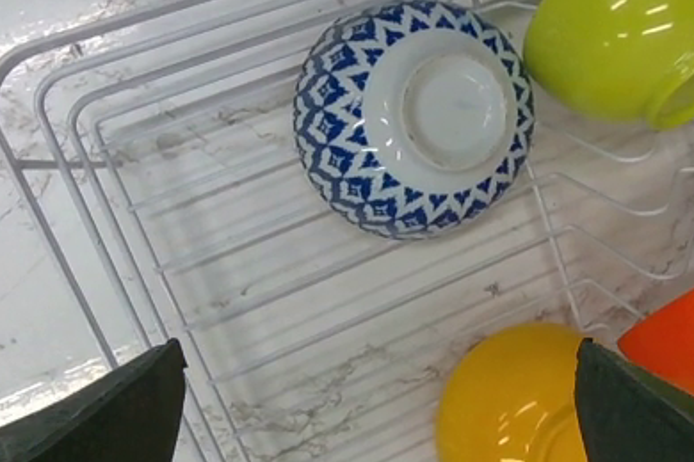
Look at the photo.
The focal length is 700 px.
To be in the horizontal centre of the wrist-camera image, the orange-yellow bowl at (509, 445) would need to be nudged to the left.
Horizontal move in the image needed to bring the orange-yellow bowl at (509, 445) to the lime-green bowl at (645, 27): right.
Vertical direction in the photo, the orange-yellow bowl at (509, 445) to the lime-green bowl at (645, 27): up.
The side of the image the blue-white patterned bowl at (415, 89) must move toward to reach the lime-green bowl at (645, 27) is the right.
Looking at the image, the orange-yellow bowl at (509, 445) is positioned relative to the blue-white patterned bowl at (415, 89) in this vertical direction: down.
